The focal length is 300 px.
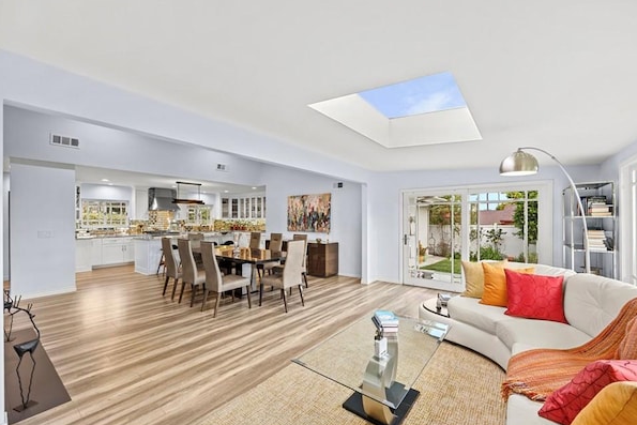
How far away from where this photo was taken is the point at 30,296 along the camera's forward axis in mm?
5089

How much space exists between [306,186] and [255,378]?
5.50 m

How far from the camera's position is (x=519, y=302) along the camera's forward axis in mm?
2946

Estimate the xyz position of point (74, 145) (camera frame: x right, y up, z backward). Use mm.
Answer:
(-4227, 1164, -5276)

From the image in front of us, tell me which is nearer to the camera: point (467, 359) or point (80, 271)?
point (467, 359)

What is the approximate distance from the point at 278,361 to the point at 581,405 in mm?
2322

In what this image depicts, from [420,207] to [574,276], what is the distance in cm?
354

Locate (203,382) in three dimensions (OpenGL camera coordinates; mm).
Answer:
(-972, -1449, -2535)

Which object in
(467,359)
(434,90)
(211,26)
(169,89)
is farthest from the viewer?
(434,90)

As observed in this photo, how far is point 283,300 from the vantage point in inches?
196

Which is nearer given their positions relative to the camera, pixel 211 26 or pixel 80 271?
pixel 211 26

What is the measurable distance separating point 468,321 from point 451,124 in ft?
7.78

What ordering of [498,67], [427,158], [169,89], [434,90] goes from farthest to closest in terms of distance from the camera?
[427,158] > [434,90] > [169,89] > [498,67]

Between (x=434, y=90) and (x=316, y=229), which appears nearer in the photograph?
(x=434, y=90)

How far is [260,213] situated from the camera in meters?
10.3

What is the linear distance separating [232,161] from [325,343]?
21.3 feet

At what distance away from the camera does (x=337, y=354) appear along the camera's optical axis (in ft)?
7.51

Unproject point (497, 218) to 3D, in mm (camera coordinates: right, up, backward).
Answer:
(3301, -123, -5533)

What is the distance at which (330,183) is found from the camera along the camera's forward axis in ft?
24.0

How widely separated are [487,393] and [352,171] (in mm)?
4085

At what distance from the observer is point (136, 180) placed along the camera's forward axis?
802 centimetres

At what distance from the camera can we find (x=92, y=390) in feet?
7.92

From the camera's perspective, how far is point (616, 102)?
2.43 metres
